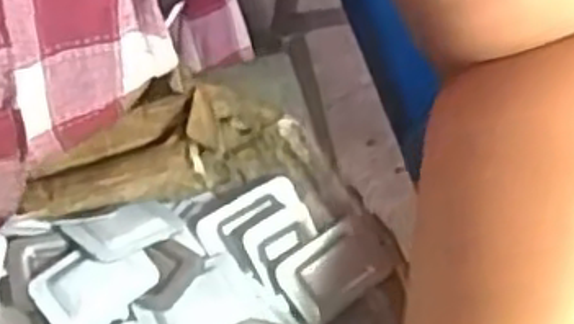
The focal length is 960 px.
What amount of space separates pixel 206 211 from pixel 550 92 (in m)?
0.126

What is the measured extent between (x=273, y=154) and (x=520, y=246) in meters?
0.111

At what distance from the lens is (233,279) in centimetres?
33.8

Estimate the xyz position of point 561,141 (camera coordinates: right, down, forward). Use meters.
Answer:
(0.082, -0.006, 0.293)

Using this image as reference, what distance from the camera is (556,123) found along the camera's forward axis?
0.295 m

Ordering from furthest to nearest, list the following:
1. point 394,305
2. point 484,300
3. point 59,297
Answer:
point 394,305
point 59,297
point 484,300

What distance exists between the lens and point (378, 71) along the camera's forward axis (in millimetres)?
649

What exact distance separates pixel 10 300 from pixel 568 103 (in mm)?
193

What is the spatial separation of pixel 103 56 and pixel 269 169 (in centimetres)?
10.2

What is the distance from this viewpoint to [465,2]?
29.6 centimetres

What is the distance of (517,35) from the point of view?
300 mm

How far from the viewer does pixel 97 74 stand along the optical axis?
0.929 feet

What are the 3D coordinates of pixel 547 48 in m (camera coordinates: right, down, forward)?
(0.080, -0.035, 0.303)

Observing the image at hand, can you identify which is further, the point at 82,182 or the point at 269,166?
the point at 269,166

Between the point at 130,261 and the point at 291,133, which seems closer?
the point at 130,261

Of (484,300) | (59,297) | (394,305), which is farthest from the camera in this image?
(394,305)

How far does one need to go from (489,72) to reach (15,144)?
0.149 metres

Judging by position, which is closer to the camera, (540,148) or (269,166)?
(540,148)

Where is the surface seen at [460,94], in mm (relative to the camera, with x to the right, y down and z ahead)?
(56, -22, 315)

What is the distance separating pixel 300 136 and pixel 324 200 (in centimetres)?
2.6

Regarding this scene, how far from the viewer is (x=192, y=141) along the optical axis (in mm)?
329

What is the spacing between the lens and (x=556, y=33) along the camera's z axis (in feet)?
0.986

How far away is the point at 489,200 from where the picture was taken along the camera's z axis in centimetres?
29.8
